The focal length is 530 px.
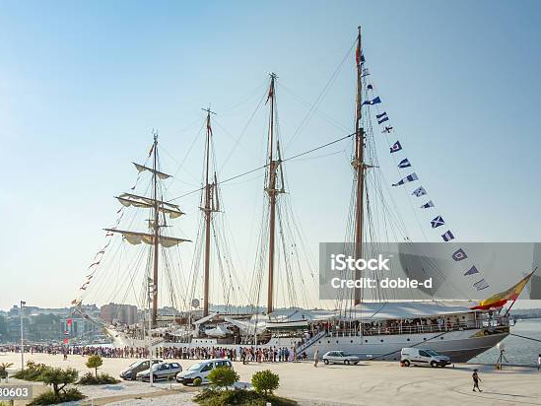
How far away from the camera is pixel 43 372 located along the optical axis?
27349mm

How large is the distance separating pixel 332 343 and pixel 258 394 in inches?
930

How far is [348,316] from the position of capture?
46.8m

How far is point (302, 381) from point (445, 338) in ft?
51.7

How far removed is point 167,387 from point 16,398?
7.65 metres

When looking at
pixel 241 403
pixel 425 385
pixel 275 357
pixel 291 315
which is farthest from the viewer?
pixel 291 315

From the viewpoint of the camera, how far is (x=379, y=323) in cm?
4497

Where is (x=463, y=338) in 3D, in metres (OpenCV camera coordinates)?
(14.62, 10.27, 40.46)

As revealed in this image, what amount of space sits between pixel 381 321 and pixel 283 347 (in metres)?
10.3

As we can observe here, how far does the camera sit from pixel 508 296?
4091 cm

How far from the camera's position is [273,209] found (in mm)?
61382

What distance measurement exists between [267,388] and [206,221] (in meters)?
54.1

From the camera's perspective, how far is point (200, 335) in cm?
6257

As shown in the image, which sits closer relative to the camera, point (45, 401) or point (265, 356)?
point (45, 401)

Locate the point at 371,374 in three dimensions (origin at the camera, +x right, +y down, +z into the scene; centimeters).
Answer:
(607, 1039, 3222)

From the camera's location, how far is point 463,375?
101ft

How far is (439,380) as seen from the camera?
28734mm

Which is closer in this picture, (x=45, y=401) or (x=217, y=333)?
(x=45, y=401)

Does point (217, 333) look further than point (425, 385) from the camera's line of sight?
Yes

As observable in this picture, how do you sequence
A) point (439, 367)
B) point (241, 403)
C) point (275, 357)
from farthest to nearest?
point (275, 357), point (439, 367), point (241, 403)

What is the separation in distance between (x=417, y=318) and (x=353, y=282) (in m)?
9.38

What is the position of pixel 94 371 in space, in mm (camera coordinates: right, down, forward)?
(-13575, 12936, 40829)

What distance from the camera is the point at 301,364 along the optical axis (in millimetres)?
42400
